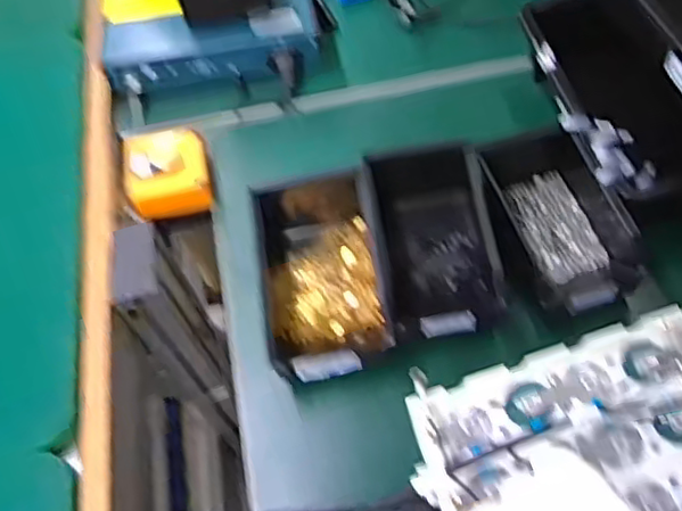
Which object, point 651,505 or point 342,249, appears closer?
point 651,505

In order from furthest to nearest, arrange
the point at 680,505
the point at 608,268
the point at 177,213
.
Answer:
the point at 177,213 → the point at 608,268 → the point at 680,505

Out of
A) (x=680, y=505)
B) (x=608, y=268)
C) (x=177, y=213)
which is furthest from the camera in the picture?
(x=177, y=213)

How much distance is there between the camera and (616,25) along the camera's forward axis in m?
0.68

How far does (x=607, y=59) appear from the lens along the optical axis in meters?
0.69

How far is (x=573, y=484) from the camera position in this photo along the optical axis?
1.156 ft

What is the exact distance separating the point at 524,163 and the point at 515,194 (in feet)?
0.26

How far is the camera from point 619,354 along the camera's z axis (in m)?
0.46

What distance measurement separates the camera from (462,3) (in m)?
1.03

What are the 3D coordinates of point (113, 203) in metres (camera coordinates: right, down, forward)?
(-0.215, -0.052, 0.743)

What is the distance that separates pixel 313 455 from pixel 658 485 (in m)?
0.29

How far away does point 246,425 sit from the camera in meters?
0.63

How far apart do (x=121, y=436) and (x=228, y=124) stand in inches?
13.83

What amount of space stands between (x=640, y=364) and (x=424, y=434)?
0.498 ft

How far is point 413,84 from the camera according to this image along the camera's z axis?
837 millimetres

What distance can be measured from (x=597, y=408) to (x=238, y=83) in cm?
56.5

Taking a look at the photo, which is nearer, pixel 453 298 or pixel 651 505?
pixel 651 505

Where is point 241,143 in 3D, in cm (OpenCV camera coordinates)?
(-10.6, -12.5, 82.7)

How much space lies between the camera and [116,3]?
2.780 feet

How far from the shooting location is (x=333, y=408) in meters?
0.63

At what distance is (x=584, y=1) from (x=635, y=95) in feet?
0.37

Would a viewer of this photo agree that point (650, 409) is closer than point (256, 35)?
Yes

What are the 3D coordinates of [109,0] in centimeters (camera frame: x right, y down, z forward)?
(-25.3, -28.7, 85.2)
